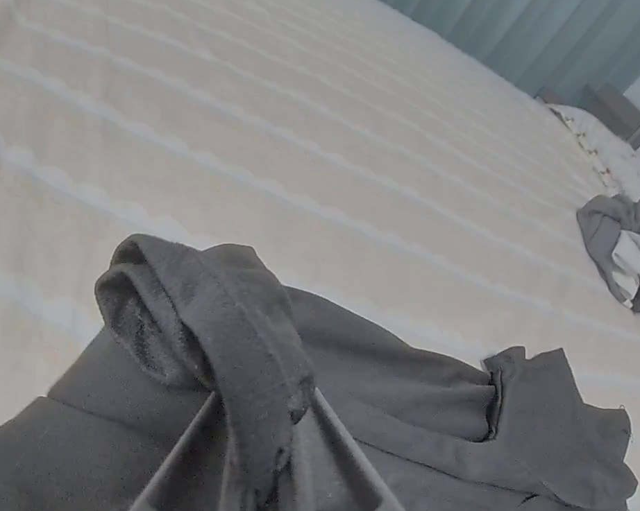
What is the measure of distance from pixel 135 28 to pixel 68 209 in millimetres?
259

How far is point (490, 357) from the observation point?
0.931 ft

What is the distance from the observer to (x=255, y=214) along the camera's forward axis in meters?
0.257

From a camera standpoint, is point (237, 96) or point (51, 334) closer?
point (51, 334)

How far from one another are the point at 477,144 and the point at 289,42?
0.347 m

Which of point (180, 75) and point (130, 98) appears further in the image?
point (180, 75)

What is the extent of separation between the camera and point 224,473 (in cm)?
6.2

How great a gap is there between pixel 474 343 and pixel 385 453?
14.1 cm

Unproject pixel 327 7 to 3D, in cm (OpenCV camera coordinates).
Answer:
(3.2, -53.1, 66.9)

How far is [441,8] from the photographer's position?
1.259 meters

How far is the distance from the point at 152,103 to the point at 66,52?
0.347 ft

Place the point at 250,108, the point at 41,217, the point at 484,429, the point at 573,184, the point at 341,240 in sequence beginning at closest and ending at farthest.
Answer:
1. the point at 41,217
2. the point at 484,429
3. the point at 341,240
4. the point at 250,108
5. the point at 573,184

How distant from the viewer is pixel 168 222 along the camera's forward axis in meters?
0.217

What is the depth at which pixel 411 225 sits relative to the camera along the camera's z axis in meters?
0.341

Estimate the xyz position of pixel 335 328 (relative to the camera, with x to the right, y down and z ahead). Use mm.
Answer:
(9, 42, 210)

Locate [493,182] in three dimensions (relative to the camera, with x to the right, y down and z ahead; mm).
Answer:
(259, -100, 507)

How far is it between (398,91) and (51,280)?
0.538 meters

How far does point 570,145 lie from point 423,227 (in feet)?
3.384

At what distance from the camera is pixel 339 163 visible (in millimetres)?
341

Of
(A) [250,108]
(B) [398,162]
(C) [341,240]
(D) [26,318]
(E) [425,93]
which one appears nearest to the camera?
(D) [26,318]

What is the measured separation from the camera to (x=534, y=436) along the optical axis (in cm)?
24.1

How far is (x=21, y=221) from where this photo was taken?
0.538 ft

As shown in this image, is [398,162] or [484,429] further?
[398,162]
